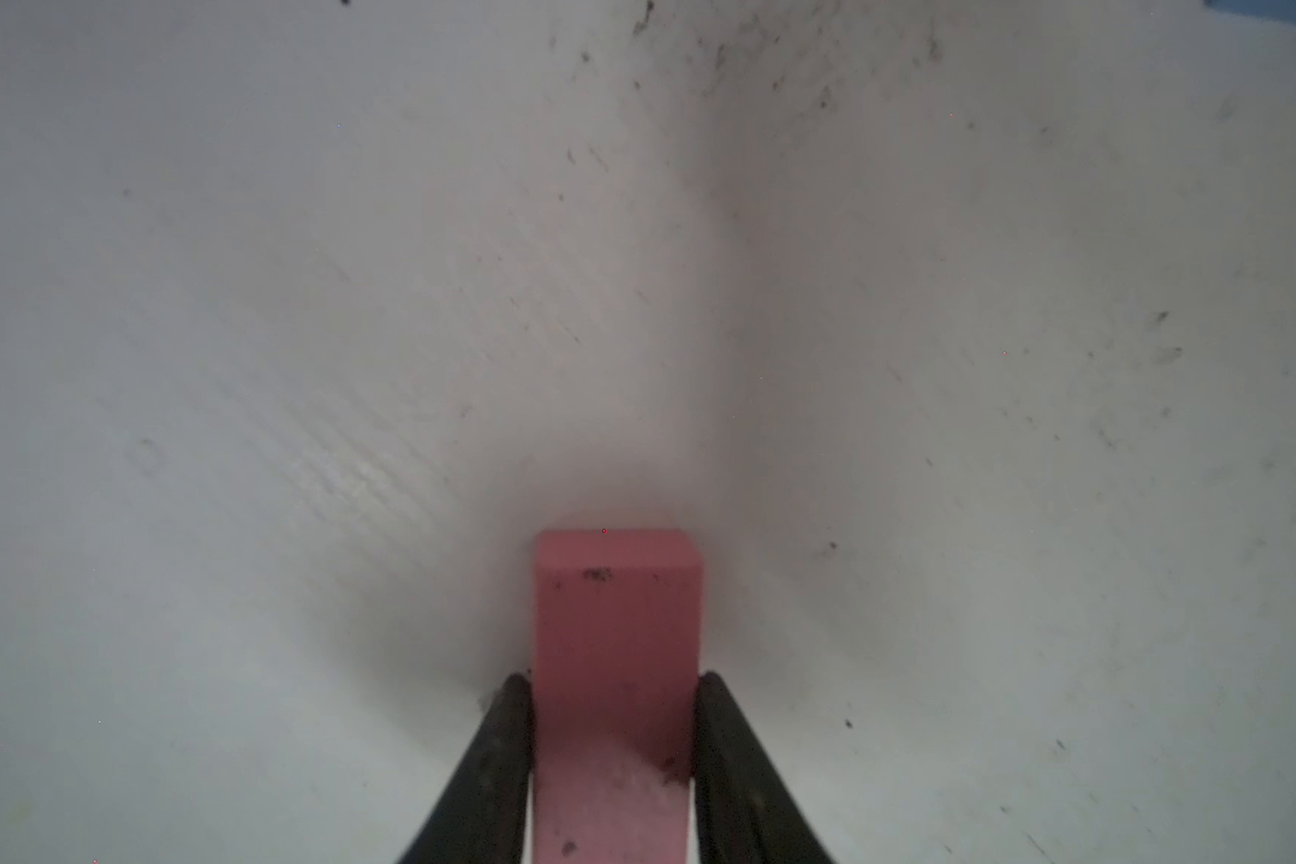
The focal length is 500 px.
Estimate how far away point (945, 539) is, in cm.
9.9
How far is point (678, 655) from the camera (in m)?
0.082
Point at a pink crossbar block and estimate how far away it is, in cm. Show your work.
Location: (620, 583)
Edges: (534, 698), (693, 703)
Span in pixels = √((693 - 534)² + (703 - 698)²) = 159 px
Physical span ≈ 2.7 cm
Distance from the camera = focal length · physical span / span in pixels = 500 · 2.7 / 159 = 8.5 cm
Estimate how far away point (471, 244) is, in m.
0.081
